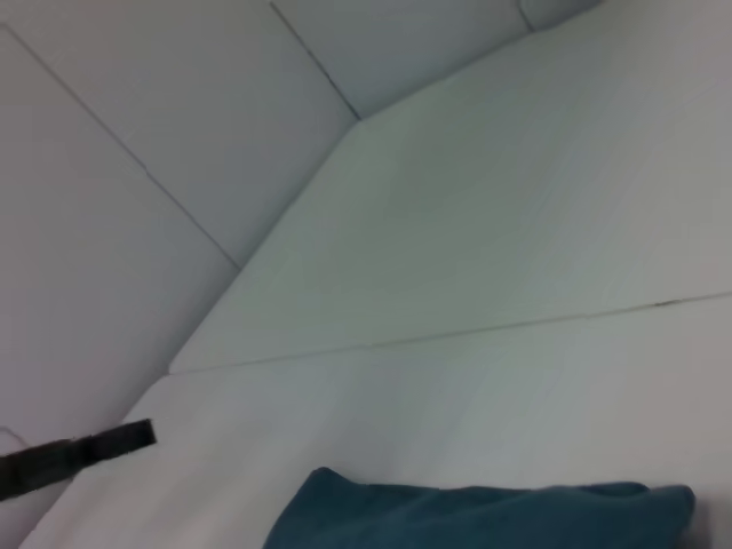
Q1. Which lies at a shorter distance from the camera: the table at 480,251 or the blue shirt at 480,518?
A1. blue shirt

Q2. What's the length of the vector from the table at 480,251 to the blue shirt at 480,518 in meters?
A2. 0.288

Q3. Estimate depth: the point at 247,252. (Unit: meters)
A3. 1.109

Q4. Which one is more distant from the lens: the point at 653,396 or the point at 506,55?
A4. point at 506,55

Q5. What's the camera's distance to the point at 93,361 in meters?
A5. 0.934

